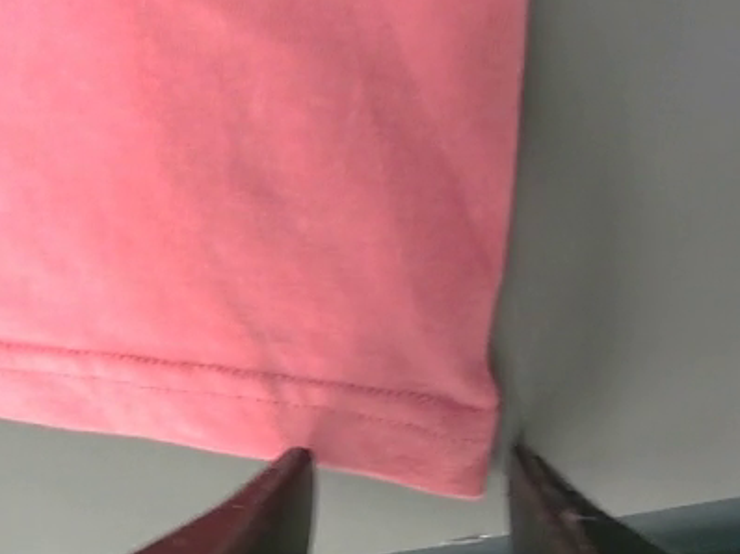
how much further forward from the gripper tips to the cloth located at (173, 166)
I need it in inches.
Roughly 1.0in ahead of the tips.

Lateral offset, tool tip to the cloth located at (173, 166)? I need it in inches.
It's 1.6in to the left.

